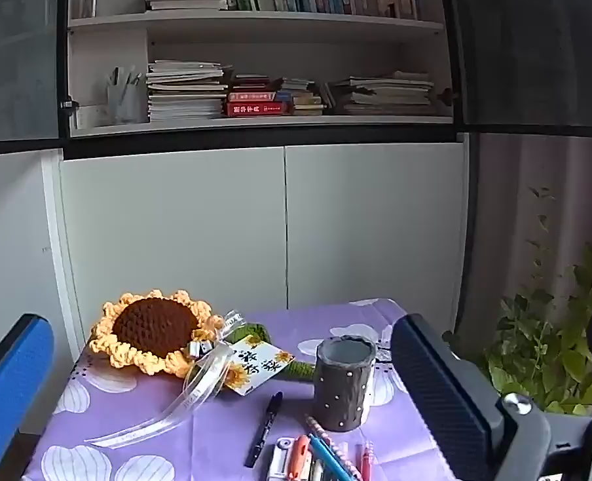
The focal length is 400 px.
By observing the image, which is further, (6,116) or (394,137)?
(394,137)

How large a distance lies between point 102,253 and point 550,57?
43.67 inches

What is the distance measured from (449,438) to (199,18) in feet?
3.147

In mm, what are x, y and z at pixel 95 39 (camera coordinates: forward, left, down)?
(791, 469, -482)

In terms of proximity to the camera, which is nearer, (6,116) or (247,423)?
(247,423)

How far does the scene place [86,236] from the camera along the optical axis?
82.9 centimetres

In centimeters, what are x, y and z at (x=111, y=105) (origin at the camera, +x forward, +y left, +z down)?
(81.0, 41.5, -30.5)

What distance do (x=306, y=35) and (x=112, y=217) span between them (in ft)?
2.416

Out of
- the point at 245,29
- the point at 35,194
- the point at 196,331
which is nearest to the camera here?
the point at 196,331

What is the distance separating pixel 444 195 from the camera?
105.0cm

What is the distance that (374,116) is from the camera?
96.4 cm

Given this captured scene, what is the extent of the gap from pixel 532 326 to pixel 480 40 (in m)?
0.704

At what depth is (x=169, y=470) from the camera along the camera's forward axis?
1.183 ft

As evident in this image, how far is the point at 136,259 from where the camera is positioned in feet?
2.863

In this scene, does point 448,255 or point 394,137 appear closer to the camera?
point 394,137

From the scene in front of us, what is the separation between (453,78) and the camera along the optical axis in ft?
3.240

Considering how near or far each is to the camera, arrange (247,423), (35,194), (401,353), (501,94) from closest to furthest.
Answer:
(401,353) → (247,423) → (35,194) → (501,94)

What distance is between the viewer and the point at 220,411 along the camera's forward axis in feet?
1.542

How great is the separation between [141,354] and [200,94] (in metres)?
0.618

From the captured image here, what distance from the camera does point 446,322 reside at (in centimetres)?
116.5

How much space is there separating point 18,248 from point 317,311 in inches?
25.82

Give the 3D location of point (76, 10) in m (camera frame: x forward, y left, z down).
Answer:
(0.738, 0.506, -0.548)

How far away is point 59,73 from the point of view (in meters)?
0.726
